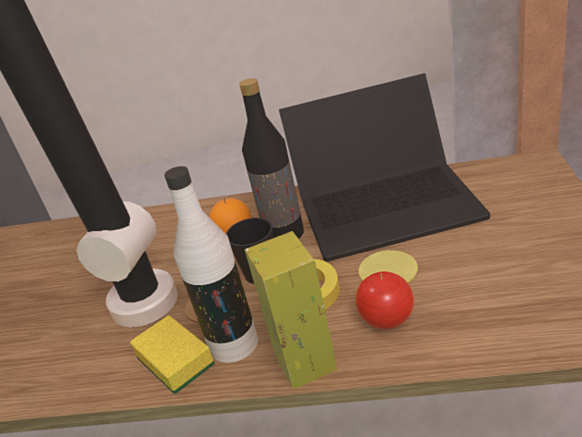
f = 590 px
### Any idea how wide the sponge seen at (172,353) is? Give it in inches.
about 3.0 inches

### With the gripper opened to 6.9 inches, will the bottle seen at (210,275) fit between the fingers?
yep

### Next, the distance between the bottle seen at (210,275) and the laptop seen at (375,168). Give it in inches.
about 20.4 inches

